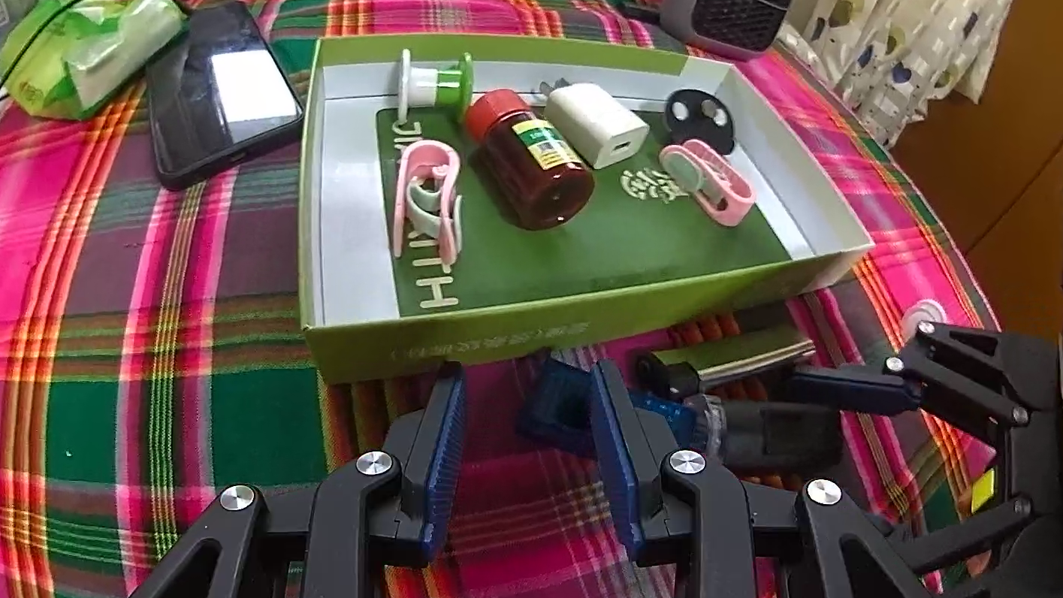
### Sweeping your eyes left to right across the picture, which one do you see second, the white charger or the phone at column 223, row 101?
the white charger

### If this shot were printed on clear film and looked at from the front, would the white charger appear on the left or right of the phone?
right

